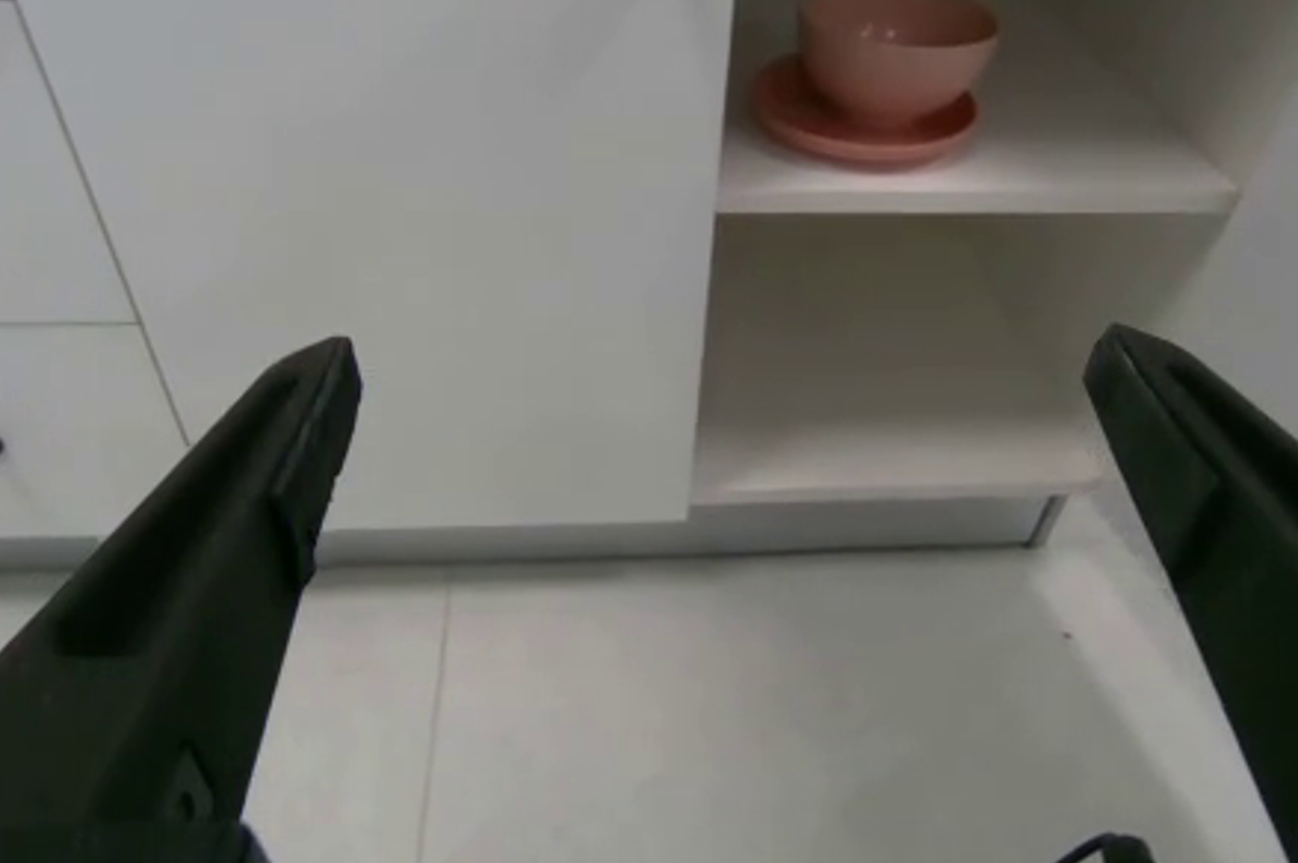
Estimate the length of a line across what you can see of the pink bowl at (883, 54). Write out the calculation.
Real size ≈ 12.6 cm
Endpoints: (802, 54), (991, 54)
Apparent size = 991 - 802 = 189 px
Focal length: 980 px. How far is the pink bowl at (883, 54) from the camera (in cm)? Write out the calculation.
Depth = focal length * real size / apparent size = 980 * 12.6 / 189 = 65.3 cm
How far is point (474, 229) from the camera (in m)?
0.61
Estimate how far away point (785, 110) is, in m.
0.69
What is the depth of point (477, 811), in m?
0.73
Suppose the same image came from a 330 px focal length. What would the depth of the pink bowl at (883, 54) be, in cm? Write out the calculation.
Depth = focal length * real size / apparent size = 330 * 12.6 / 189 = 22.0 cm
